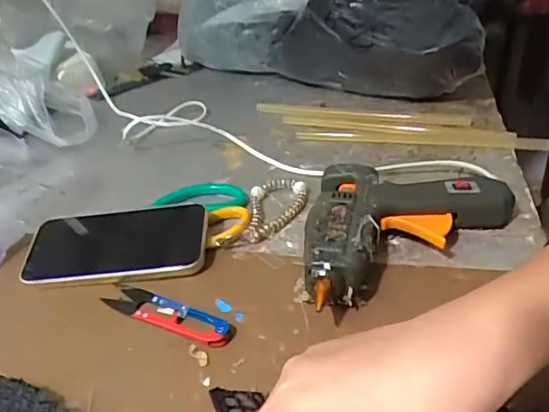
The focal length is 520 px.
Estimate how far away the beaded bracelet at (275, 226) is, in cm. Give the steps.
Endpoints: (249, 205), (306, 205)
Actual size ≈ 5.4 cm
Apparent size = 306 - 249 = 57 px
Distance from the camera = focal length × actual size / apparent size = 520 × 5.4 / 57 = 49.3 cm
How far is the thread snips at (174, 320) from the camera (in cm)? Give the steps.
Endpoints: (100, 298), (226, 344)
Actual size ≈ 10.0 cm
Apparent size = √((226 - 100)² + (344 - 298)²) = 134 px
Distance from the camera = focal length × actual size / apparent size = 520 × 10.0 / 134 = 38.8 cm
